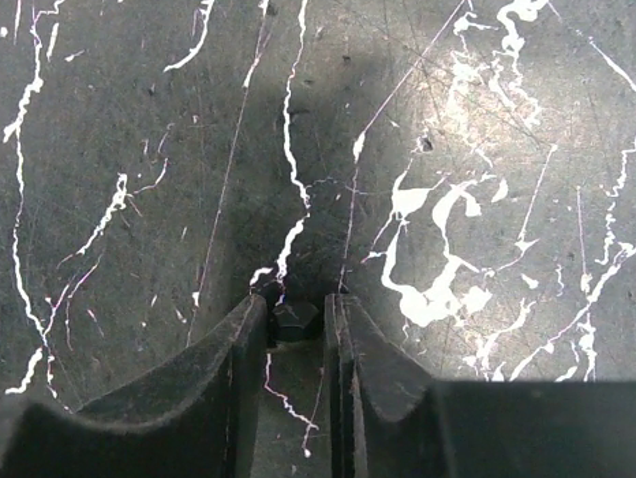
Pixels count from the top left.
Could you estimate how far point (550, 182) is from the camera? Answer in a sentence.
Answer: The camera sees point (550, 182) at a depth of 0.140 m.
what is distance of point (438, 335) to the camera
Answer in a sentence.
Answer: The distance between the lens and point (438, 335) is 0.153 m.
How far away from the viewer does point (457, 145) sit? Answer in a sentence.
Answer: The depth at point (457, 145) is 0.140 m.
